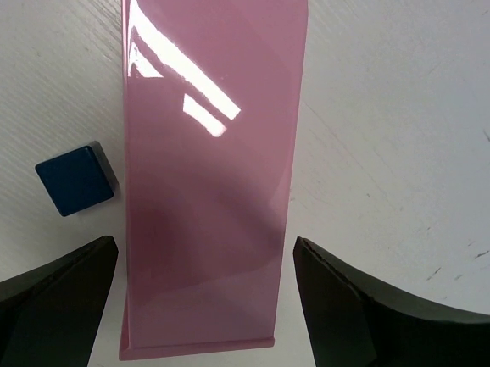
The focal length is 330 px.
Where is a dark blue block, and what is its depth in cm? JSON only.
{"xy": [75, 178], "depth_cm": 16.9}
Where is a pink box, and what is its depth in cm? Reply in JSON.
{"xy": [212, 67], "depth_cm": 12.6}
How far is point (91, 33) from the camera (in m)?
0.177
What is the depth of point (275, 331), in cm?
25.4
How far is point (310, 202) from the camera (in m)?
0.228
